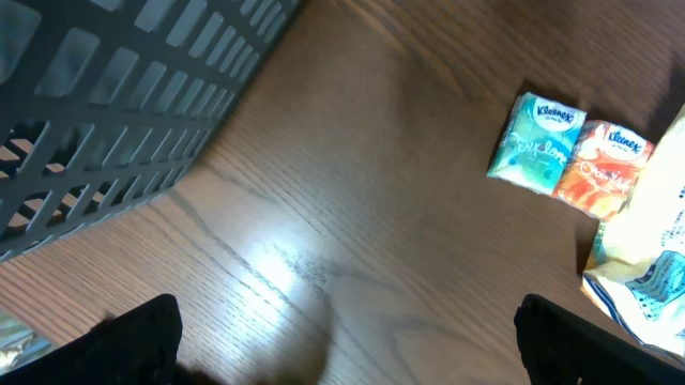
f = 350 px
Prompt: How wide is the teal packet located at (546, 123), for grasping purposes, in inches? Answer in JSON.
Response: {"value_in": 2.1}

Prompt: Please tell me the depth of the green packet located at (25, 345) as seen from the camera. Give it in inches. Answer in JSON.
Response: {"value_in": 14.0}

